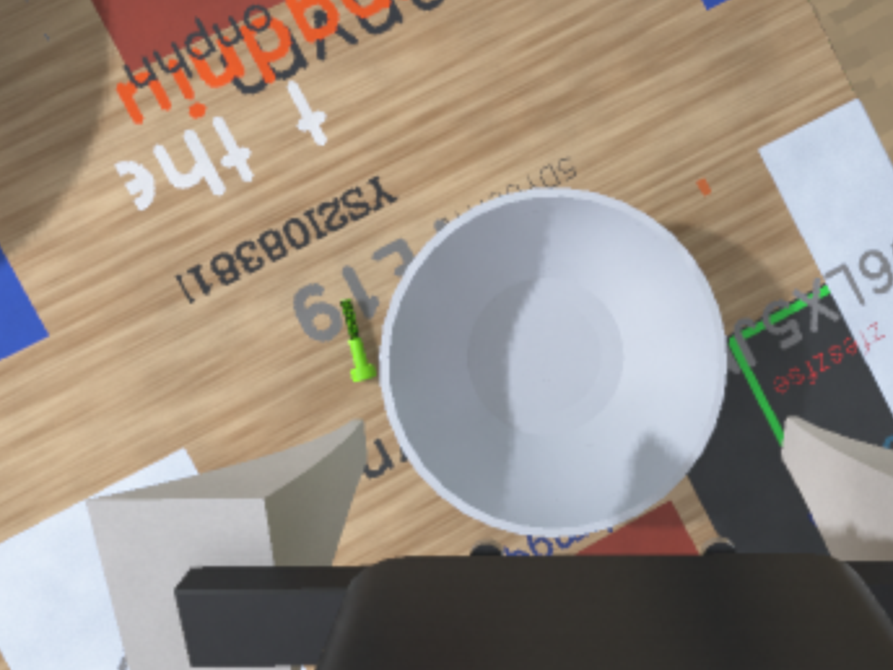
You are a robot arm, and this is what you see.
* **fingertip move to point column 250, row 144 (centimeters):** left: 12.4, then up: 6.4, then forward: 12.6
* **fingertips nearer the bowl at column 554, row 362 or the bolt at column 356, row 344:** bowl
